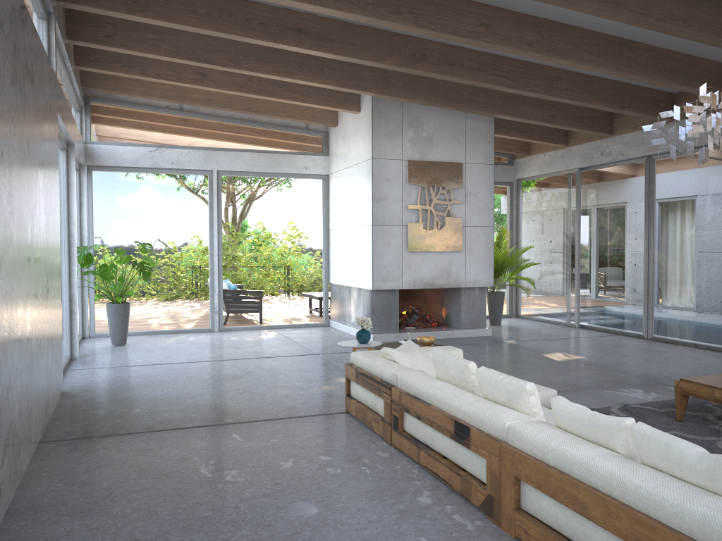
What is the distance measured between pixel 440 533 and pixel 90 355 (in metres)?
6.42

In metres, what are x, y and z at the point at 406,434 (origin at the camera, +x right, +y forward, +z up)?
(0.30, 4.14, -1.09)

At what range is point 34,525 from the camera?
3096mm

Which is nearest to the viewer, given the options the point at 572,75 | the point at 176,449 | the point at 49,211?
the point at 176,449

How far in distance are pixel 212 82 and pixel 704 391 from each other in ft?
23.2

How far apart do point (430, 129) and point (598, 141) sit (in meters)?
2.89

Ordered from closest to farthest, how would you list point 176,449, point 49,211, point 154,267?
point 176,449
point 49,211
point 154,267

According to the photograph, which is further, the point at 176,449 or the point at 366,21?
the point at 366,21

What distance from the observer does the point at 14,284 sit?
360 cm

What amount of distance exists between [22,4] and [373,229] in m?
5.68

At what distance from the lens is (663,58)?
23.2 feet

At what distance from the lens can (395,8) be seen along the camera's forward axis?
233 inches

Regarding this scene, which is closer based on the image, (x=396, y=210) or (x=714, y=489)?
(x=714, y=489)

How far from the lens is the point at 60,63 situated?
712cm

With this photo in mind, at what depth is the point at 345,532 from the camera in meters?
3.02

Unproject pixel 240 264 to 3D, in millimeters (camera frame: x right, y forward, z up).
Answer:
(-2045, 10577, 101)

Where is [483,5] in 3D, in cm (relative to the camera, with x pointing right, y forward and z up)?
(122, 625, 265)

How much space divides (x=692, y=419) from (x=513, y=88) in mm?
4502

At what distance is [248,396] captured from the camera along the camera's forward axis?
5819 millimetres

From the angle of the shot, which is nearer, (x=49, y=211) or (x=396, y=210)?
(x=49, y=211)

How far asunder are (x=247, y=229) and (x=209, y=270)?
931 mm

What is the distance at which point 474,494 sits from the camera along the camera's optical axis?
3282mm

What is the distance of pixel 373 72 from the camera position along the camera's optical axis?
8.36 meters
